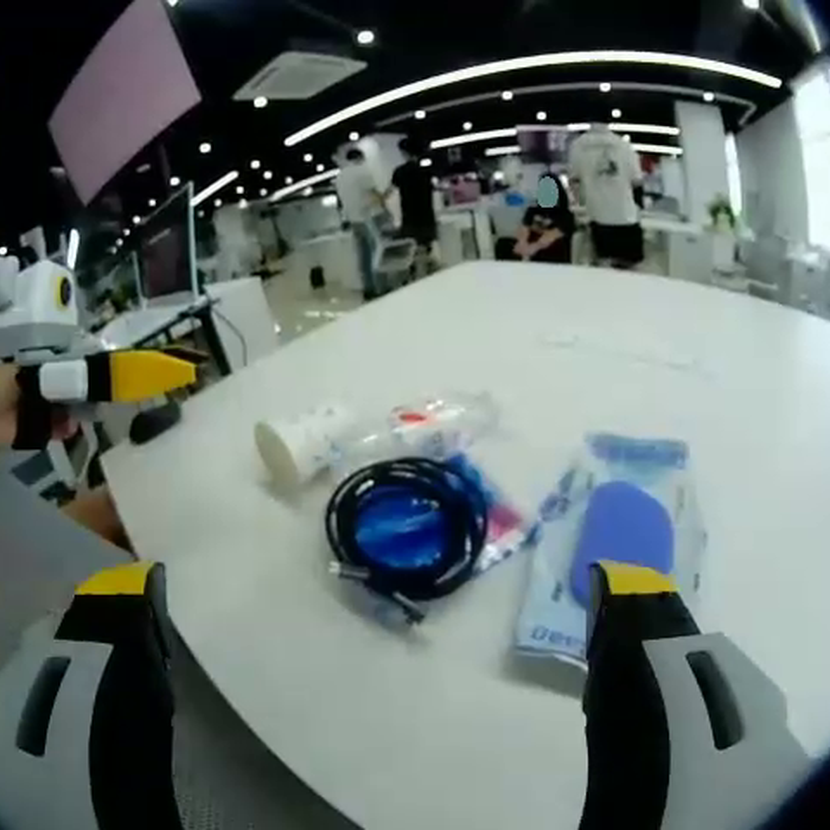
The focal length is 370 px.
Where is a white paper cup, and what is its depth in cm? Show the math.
Pixel: (298, 445)
Edge pixels: (299, 415), (315, 475)
Span in pixels = √((315 - 299)² + (475 - 415)²) = 62 px
Physical span ≈ 5.5 cm
Depth = focal length × physical span / span in pixels = 370 × 5.5 / 62 = 32.8 cm
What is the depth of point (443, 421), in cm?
30.0
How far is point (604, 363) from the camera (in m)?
0.412
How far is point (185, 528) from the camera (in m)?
0.309
